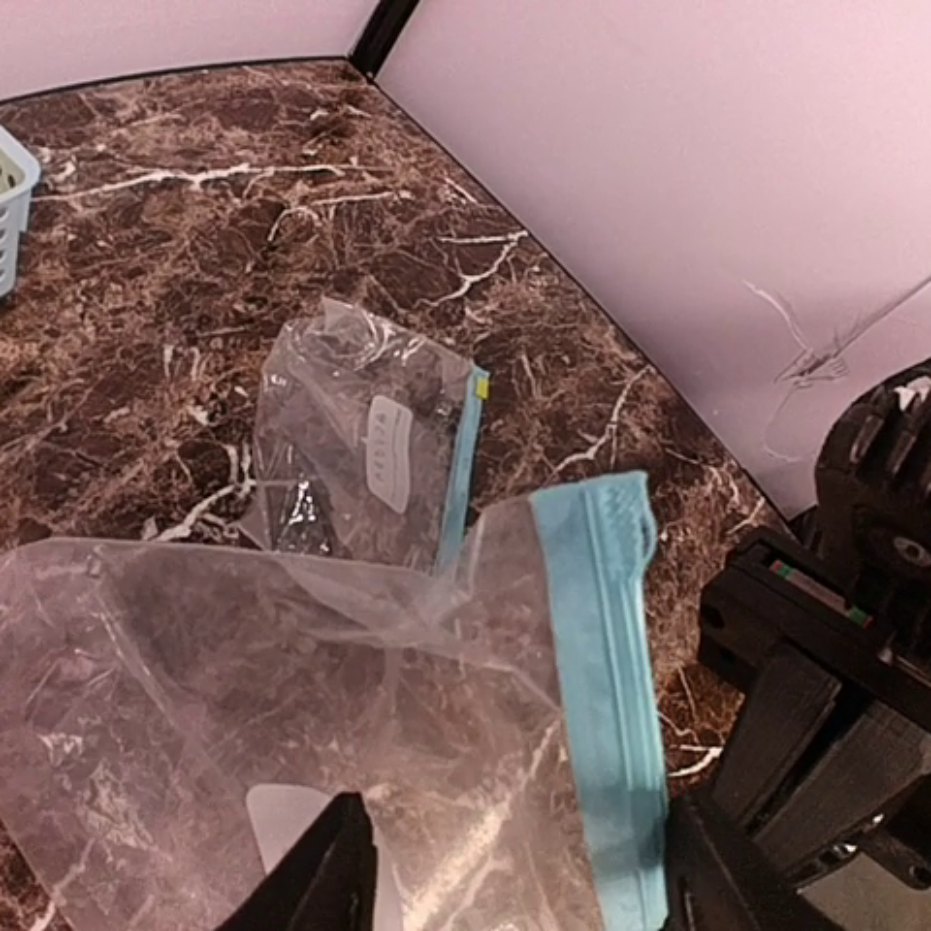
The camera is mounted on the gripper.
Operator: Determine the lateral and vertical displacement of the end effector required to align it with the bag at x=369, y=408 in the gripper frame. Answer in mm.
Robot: It's 85 mm to the left and 39 mm down.
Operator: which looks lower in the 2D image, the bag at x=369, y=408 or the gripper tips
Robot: The gripper tips are lower in the 2D image.
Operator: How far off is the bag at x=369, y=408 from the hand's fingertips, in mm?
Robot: Looks like 325 mm.
